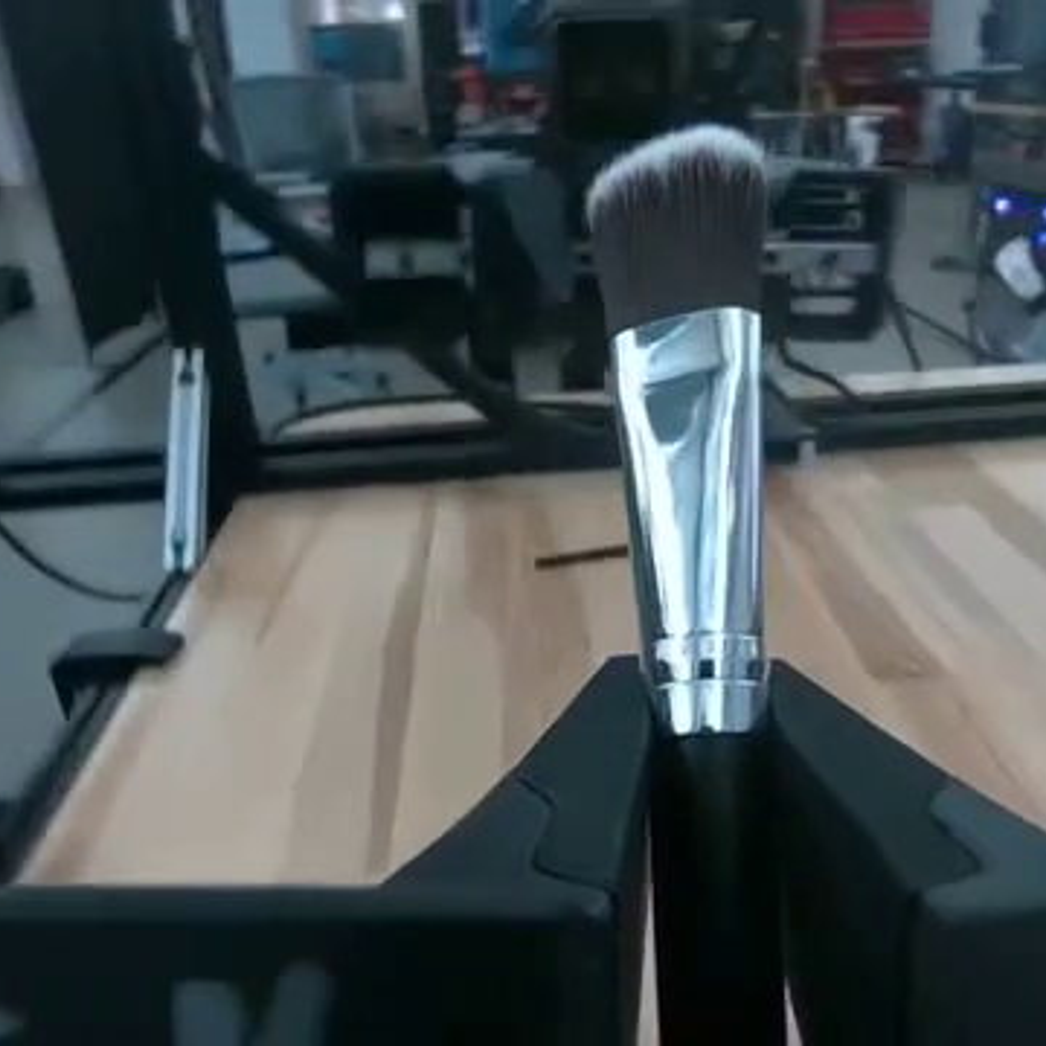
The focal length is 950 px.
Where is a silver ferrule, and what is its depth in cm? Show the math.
Location: (684, 361)
Edge pixels: (686, 315), (694, 734)
Apparent size = √((694 - 686)² + (734 - 315)²) = 419 px
Physical size ≈ 4.2 cm
Distance from the camera = focal length × physical size / apparent size = 950 × 4.2 / 419 = 9.5 cm
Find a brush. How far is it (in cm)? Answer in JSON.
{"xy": [678, 193], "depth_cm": 9.8}
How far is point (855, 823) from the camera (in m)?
0.070
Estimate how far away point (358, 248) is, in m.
0.315
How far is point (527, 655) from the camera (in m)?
0.491
